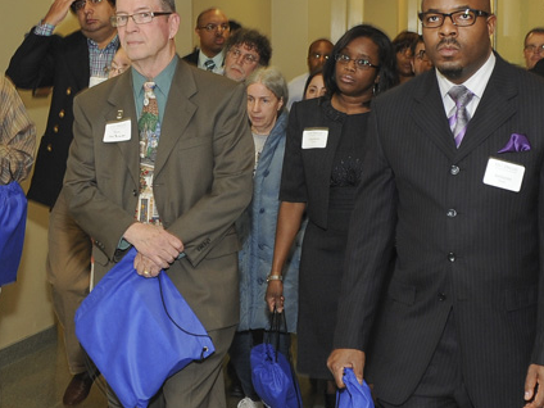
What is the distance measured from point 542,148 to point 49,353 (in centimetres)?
529

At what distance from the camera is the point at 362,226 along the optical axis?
322 centimetres

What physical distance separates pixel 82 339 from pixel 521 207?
1.49 meters

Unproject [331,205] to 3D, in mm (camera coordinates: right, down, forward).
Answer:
(235, 8, 4684)

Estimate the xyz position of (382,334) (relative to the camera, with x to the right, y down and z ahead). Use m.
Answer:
(0.30, 0.35, 3.20)

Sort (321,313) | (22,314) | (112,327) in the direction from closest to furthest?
1. (112,327)
2. (321,313)
3. (22,314)

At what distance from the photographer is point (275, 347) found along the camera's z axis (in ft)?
15.5

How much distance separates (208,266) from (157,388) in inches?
16.8

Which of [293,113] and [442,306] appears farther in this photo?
[293,113]

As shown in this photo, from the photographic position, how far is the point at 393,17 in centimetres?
1510

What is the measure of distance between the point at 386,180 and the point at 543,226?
1.43 ft

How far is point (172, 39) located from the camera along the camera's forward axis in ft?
12.9

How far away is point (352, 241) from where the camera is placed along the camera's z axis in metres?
3.24

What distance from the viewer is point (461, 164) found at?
119 inches

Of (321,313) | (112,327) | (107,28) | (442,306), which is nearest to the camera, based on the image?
(442,306)

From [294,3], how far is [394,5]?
92.5 inches

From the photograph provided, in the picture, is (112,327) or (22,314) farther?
(22,314)

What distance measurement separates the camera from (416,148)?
310cm

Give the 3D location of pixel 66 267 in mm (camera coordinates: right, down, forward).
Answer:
(-1055, 325, 5992)

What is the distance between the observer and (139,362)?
3.66 metres

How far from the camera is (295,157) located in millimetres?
4747

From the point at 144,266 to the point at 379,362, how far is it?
0.88 m

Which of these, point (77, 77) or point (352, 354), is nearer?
point (352, 354)
